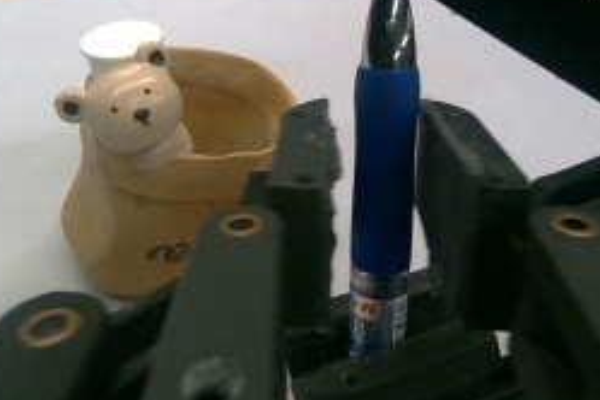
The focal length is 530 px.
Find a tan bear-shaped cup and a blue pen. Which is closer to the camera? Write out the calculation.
Tan bear-shaped cup: pixel (148, 174), depth ~ 16.7 cm
Blue pen: pixel (384, 165), depth ~ 10.3 cm
Comparison: 10.3 < 16.7
Answer: blue pen
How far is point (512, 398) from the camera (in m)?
0.085
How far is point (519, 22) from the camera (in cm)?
103.5
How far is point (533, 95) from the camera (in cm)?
44.4
